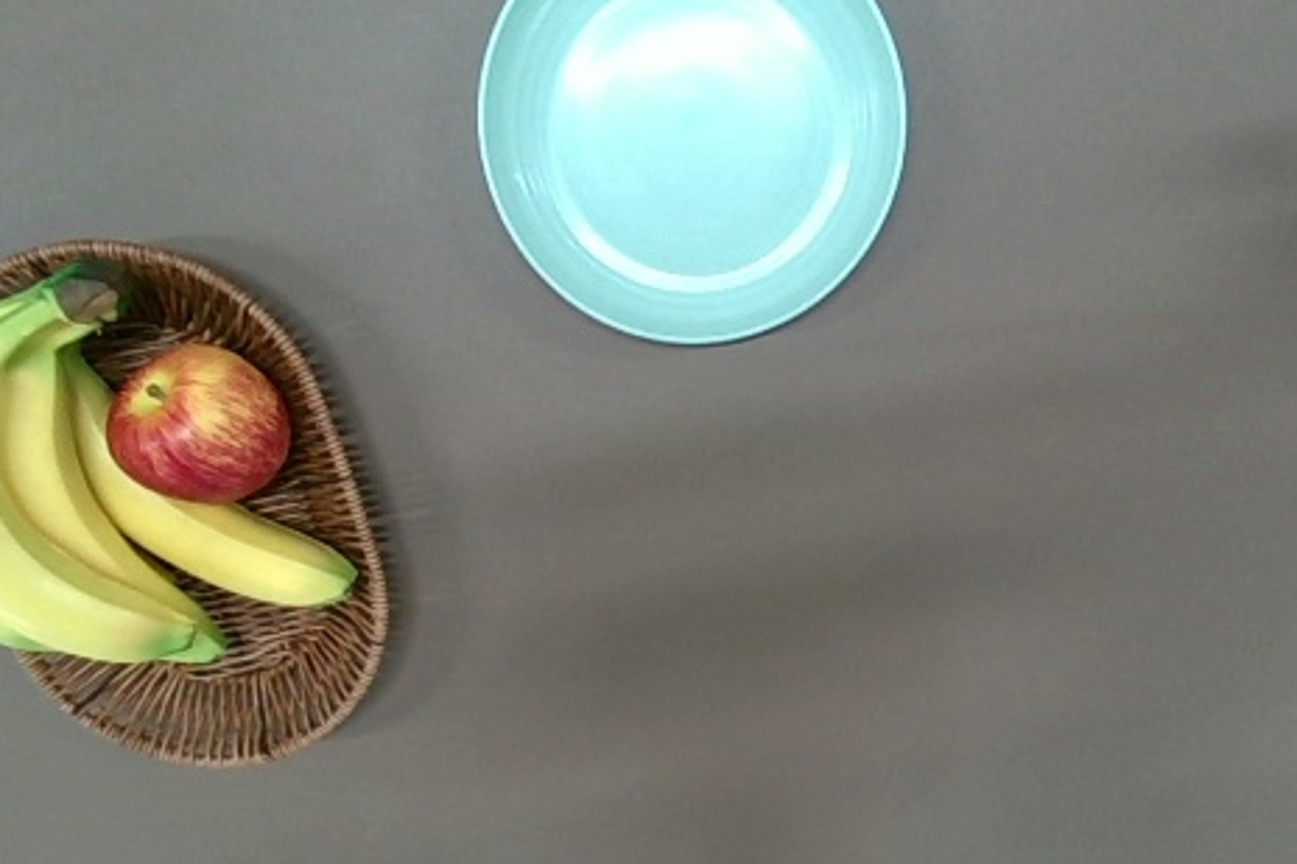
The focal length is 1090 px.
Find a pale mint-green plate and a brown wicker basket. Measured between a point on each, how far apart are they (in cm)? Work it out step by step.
Pale mint-green plate: at (689, 110), depth ≈ 51.3 cm
Brown wicker basket: at (297, 666), depth ≈ 58.7 cm
Offset in the image plane ≈ 34.9 cm
Depth offset = 58.7 − 51.3 = 7.4 cm
Distance = √(offset in the image plane² + depth offset²) = √(34.9² + 7.4²) = 35.7 cm
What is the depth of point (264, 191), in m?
0.53
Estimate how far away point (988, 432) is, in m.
0.57
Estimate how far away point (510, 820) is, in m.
0.63
